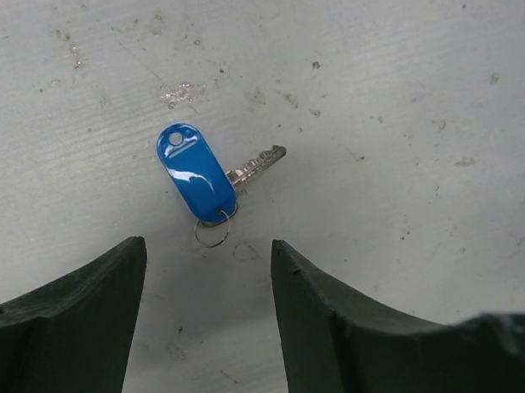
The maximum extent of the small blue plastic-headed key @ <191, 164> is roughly 4.9 centimeters.
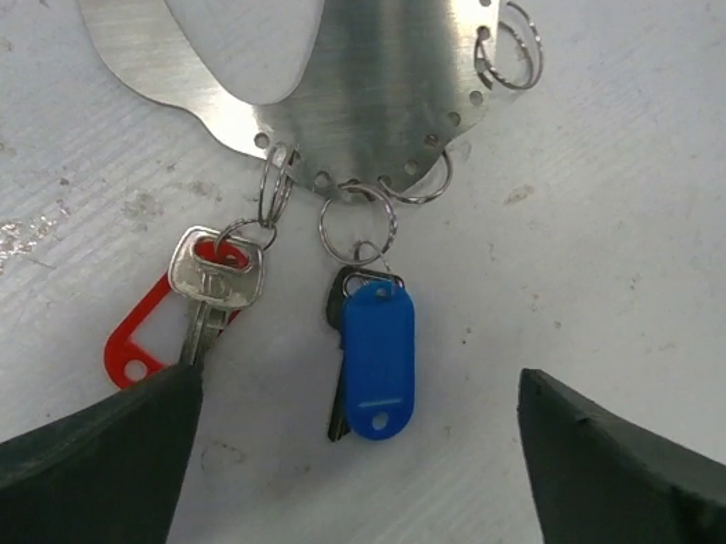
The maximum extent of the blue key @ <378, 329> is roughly 4.8 centimeters.
